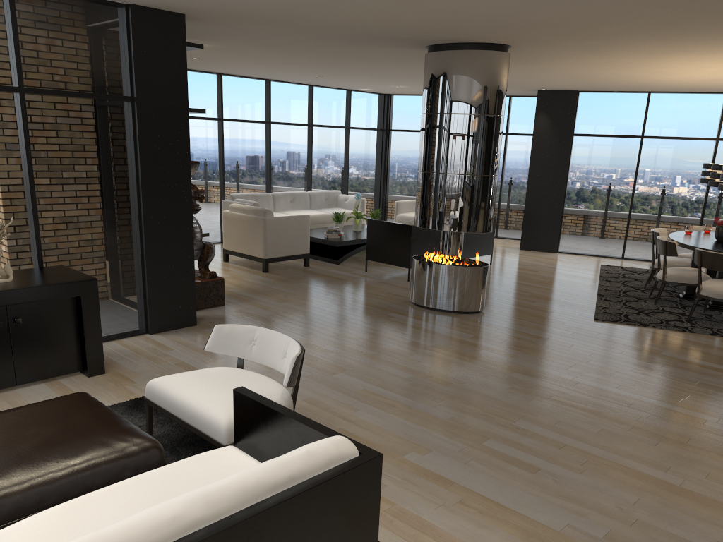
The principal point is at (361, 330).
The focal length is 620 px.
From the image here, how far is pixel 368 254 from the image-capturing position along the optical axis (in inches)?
346

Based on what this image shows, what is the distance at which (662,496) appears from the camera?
132 inches

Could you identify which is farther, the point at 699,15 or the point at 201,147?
the point at 201,147

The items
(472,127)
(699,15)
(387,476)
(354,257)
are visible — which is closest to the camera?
(387,476)

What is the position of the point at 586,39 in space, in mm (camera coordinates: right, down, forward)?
(2044, -2645, 5665)

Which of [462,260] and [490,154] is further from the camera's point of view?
[462,260]

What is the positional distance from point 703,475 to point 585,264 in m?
7.08

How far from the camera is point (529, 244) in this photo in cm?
1130

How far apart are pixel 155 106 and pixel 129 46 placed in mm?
481

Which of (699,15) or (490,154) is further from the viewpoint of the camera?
(490,154)

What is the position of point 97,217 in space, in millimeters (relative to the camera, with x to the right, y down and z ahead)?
(-2209, -944, 5207)

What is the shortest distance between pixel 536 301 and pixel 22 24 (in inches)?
228

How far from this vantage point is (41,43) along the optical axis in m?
4.62

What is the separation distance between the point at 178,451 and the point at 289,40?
4659mm

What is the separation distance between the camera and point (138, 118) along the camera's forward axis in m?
5.16

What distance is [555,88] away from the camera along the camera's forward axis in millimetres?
10240

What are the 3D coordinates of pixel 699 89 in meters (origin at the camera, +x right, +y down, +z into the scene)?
(5.11, -3.65, 9.42)

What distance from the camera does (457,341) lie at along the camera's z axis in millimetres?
5870

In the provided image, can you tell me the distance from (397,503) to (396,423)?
960 mm

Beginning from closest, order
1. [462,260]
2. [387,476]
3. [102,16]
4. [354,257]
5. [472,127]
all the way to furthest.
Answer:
[387,476], [102,16], [472,127], [462,260], [354,257]

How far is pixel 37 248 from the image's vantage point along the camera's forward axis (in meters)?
4.87

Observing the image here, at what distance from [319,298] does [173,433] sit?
364 centimetres

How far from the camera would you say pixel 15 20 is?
4.42m
